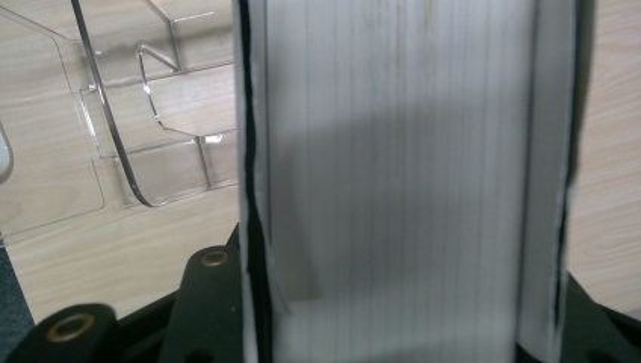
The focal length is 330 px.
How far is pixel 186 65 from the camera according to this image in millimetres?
271

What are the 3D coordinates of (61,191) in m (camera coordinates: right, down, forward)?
(-0.217, 0.009, 0.272)

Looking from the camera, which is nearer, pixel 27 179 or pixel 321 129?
pixel 321 129

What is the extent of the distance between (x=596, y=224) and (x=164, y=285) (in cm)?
40.9

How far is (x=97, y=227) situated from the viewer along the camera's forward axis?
278 millimetres

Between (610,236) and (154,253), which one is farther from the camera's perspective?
(610,236)

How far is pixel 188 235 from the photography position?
28.5 centimetres

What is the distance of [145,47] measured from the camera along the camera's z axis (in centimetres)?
26.8

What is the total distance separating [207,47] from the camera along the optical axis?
272 mm

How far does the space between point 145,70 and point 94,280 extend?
0.612 ft

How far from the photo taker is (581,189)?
30.8 cm

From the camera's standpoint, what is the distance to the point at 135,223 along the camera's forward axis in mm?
280

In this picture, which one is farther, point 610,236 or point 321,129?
point 610,236

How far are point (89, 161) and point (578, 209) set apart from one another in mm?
444

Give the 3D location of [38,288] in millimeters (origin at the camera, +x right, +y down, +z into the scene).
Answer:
(-242, 92, 280)

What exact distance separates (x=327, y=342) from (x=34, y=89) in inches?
12.81

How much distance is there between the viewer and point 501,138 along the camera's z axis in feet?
0.186

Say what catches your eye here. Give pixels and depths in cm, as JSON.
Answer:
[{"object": "white book", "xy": [401, 182], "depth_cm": 5.7}]
